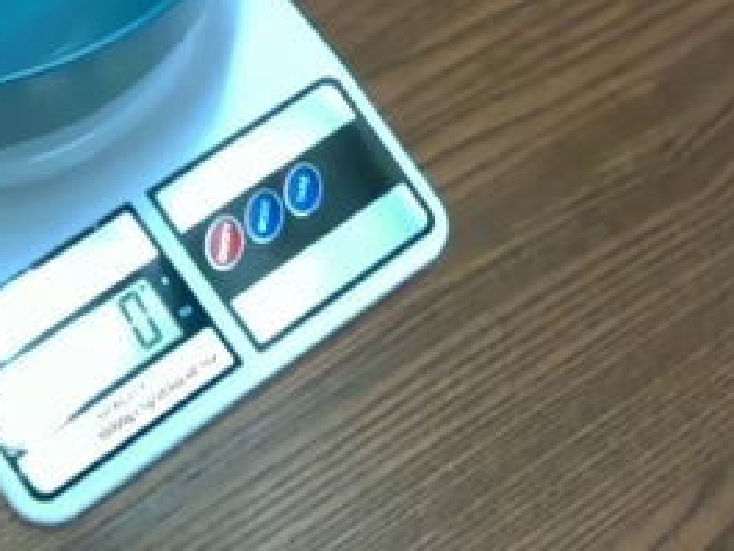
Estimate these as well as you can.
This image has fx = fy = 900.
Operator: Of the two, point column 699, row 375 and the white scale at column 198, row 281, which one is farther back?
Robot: point column 699, row 375
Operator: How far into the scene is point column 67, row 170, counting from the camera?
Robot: 24.4 centimeters
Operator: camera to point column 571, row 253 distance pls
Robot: 30.4 centimeters
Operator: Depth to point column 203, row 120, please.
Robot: 26.1 centimeters
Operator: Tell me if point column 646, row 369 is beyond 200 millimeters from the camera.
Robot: yep
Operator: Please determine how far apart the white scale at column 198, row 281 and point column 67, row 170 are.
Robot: 4.8 centimeters
